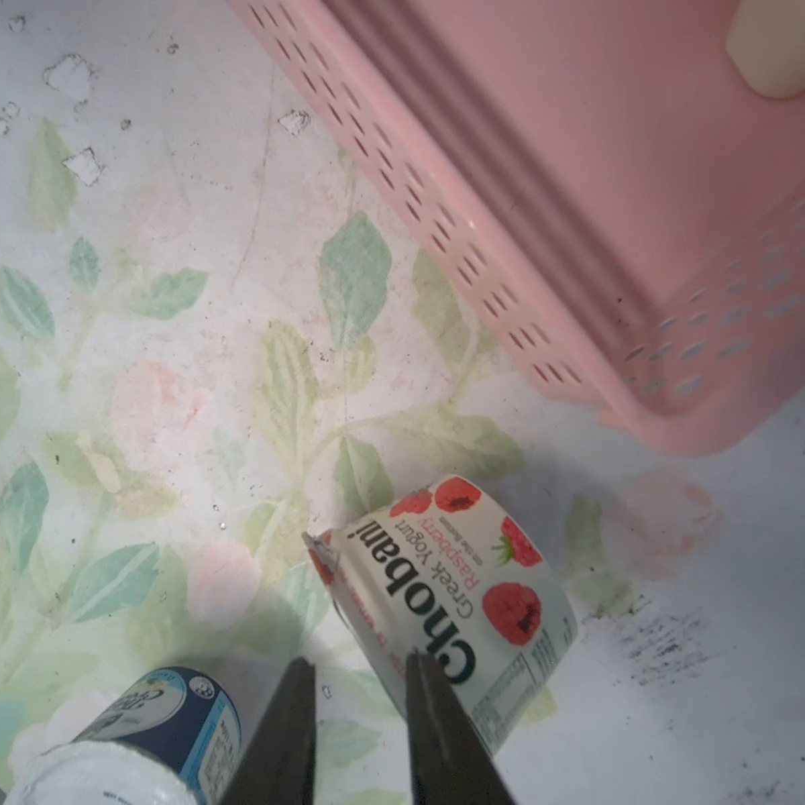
(1) The gripper should point straight at the round Chobani cup @ (158, 753). How far must it move in each in-plane direction, in millimetres? Answer in JSON. Positive means right and down.
Solution: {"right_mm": -63, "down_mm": 69}
(2) From the tips of the fingers, how far forward along the approach axis is the round Chobani cup @ (158, 753), in millimetres? Answer in JSON.
Solution: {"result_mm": 22}
(3) If the gripper were to line up with the squarish Chobani Flip cup @ (440, 579), would it shift left or right? Answer in JSON.
Solution: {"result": "right"}
(4) Forward gap along the gripper's axis between gripper tips and the squarish Chobani Flip cup @ (440, 579), in millimetres? Answer in JSON.
Solution: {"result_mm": 28}
